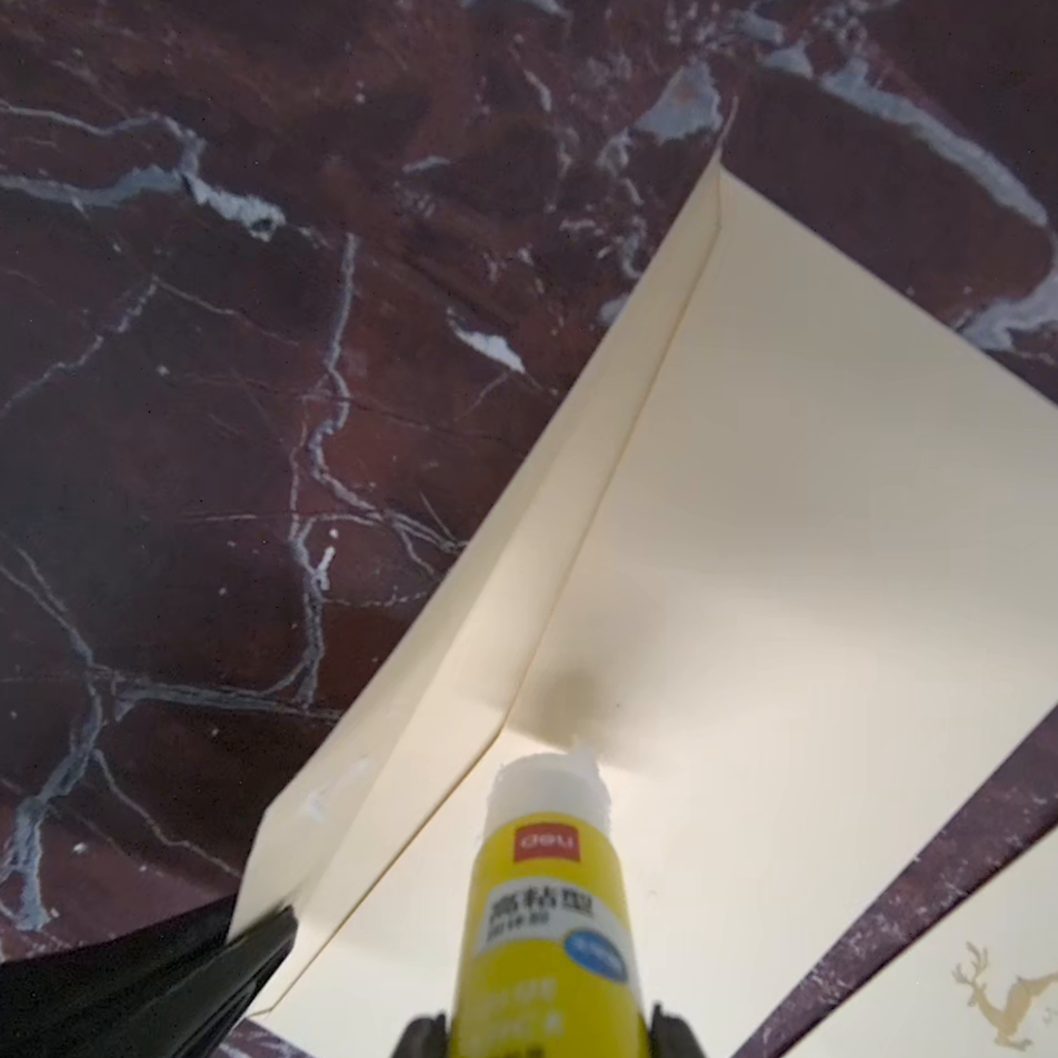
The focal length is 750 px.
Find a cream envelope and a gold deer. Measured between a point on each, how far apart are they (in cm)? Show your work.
Cream envelope: at (807, 561), depth ≈ 14.9 cm
Gold deer: at (1021, 996), depth ≈ 17.4 cm
Gap in the image plane ≈ 10.9 cm
Depth gap = 17.4 - 14.9 = 2.5 cm
Total distance = √(gap in the image plane² + depth gap²) = √(10.9² + 2.5²) = 11.2 cm
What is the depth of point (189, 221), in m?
0.142
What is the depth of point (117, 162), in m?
0.140
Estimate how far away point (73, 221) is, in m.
0.144
